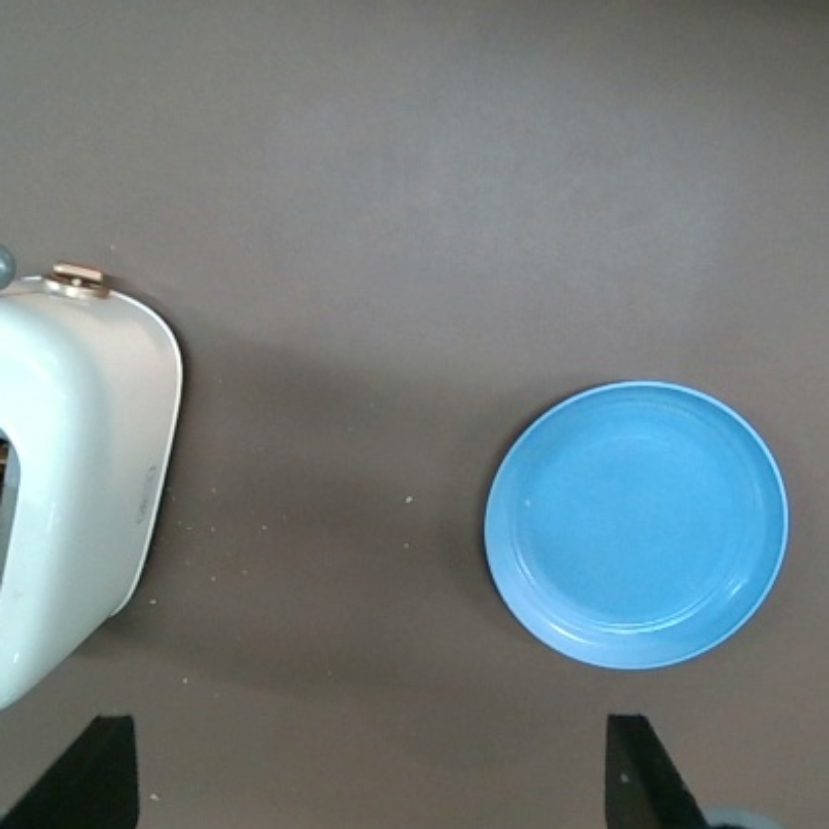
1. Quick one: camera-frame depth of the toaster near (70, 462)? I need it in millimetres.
392 millimetres
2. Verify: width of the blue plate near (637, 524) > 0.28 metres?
nope
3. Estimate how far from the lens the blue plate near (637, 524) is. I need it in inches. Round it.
21 inches
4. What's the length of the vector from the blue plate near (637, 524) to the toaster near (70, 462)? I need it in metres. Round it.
0.36 metres
